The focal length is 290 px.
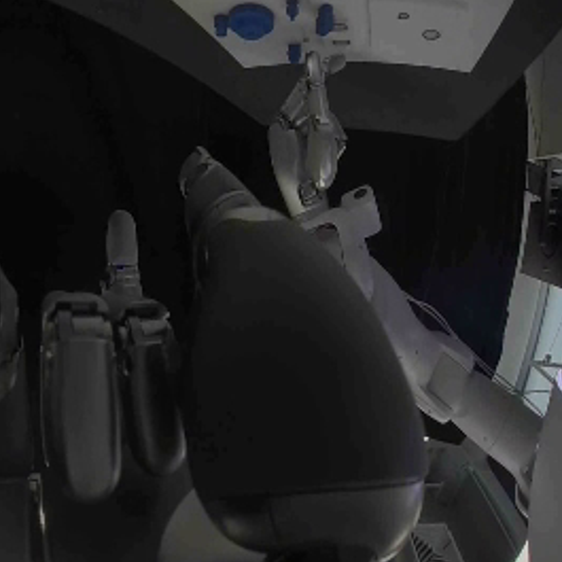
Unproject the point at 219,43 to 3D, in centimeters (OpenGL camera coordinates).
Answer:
(-7.9, 30.3, -38.6)

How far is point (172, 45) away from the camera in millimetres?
383

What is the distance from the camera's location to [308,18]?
31.6 centimetres

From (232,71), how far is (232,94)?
0.129 metres

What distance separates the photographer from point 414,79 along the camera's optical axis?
44.3 centimetres

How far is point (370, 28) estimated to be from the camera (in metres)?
0.318

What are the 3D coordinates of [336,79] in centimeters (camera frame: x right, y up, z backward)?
(12.1, 29.8, -49.9)

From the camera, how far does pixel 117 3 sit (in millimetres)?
253

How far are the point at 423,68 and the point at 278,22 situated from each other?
24.3 cm

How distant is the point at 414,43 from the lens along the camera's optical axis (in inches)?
12.92

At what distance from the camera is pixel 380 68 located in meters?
0.430

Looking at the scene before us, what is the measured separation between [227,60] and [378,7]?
28.1 cm

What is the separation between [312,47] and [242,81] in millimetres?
211

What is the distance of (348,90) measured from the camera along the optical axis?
1.763ft

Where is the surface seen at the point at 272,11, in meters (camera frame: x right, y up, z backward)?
(0.009, 0.271, -0.305)

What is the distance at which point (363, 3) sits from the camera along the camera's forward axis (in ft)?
0.898
